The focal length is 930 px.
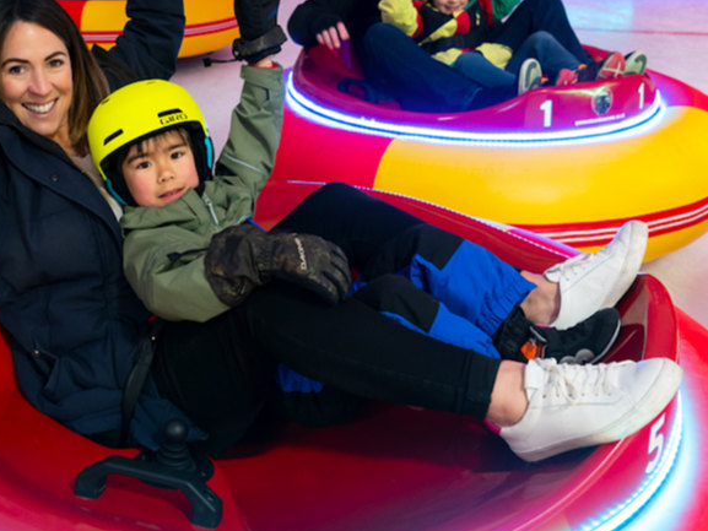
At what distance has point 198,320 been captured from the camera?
3.82 feet

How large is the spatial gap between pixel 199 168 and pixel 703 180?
137 centimetres

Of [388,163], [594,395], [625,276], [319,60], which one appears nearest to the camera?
[594,395]

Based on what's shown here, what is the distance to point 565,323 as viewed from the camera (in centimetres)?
135

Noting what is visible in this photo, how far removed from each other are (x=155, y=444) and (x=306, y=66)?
66.1 inches

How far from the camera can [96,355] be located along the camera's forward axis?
4.08ft

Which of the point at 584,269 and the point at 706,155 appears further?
the point at 706,155

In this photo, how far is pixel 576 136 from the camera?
88.0 inches

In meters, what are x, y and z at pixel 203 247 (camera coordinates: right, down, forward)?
(-0.20, -0.02, 1.24)

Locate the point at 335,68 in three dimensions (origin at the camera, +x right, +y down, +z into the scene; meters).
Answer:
(-0.06, -0.60, 2.79)

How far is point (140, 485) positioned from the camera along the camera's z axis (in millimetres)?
1078

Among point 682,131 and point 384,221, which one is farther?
point 682,131

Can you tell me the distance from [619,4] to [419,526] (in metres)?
5.53

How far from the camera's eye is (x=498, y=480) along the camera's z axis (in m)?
1.12

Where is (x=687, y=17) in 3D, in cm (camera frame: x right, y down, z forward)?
(192, -144, 551)

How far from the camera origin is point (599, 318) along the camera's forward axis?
1.31 m

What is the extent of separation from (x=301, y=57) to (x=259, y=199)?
3.89 feet

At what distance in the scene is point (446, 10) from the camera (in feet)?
8.78

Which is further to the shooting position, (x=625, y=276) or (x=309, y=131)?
(x=309, y=131)

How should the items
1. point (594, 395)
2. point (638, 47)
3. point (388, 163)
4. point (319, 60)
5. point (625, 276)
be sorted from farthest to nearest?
point (638, 47) > point (319, 60) > point (388, 163) > point (625, 276) > point (594, 395)

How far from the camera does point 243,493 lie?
3.95ft

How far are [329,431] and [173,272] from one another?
13.5 inches

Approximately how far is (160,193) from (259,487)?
0.43 m
